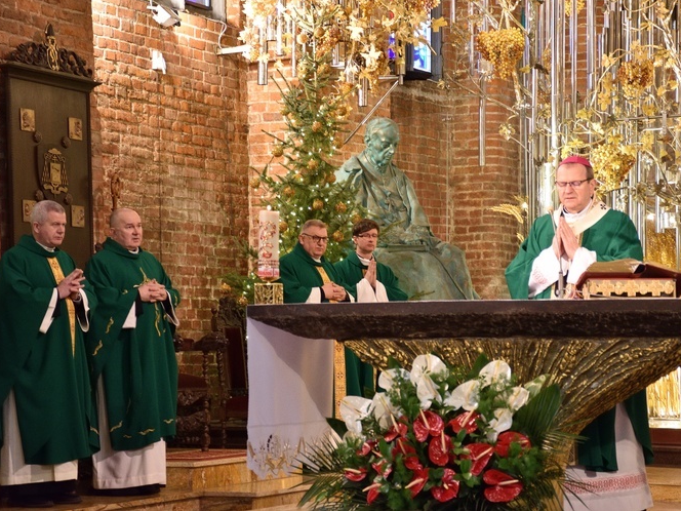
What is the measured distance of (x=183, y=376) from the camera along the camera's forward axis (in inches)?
368

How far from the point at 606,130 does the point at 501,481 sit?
6108mm

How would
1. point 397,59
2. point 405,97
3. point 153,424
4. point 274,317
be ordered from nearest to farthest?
point 274,317 < point 153,424 < point 397,59 < point 405,97

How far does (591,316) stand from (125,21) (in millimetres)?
7021

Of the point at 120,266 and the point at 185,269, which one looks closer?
the point at 120,266

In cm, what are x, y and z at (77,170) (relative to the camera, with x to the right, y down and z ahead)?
(-191, -62, 906)

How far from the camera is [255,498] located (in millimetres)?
7675

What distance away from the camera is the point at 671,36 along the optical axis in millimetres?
10736

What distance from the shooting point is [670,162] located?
1127 cm

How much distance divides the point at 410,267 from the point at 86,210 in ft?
9.87

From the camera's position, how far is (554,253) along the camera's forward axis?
18.7 ft

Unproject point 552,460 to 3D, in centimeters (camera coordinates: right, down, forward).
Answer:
(64, 62, 375)

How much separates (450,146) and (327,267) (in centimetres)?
606

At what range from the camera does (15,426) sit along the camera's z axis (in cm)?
698

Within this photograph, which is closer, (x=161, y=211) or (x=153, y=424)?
(x=153, y=424)

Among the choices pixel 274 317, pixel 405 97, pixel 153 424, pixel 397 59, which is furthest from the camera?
pixel 405 97

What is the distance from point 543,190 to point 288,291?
9.73 ft

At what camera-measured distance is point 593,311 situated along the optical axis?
4371 mm

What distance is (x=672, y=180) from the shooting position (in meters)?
11.2

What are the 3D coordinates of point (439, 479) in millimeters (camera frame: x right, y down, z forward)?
(287, 649, 3606)

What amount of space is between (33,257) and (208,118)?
449cm

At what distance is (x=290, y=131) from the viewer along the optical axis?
33.2 feet
